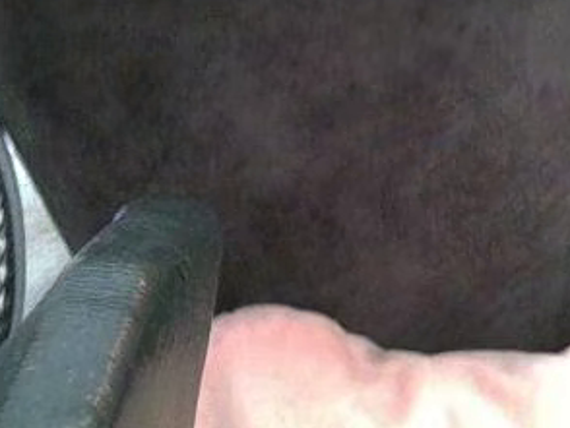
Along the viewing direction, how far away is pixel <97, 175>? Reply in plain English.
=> The picture puts pixel <97, 175> at a depth of 277 mm.
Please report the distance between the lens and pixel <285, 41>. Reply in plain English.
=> Pixel <285, 41> appears at a camera distance of 242 mm.
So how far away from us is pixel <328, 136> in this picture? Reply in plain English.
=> From the viewpoint of this photo, pixel <328, 136> is 270 mm away.
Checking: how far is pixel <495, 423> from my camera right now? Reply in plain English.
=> The camera's distance to pixel <495, 423> comes out to 282 mm.
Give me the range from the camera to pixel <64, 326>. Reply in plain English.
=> From the lens, pixel <64, 326> is about 68 mm away.
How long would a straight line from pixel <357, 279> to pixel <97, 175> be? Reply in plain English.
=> The 3D distance between pixel <357, 279> and pixel <97, 175> comes to 109 mm.
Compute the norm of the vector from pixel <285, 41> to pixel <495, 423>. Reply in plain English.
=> The distance separating pixel <285, 41> and pixel <495, 423> is roughly 155 mm.
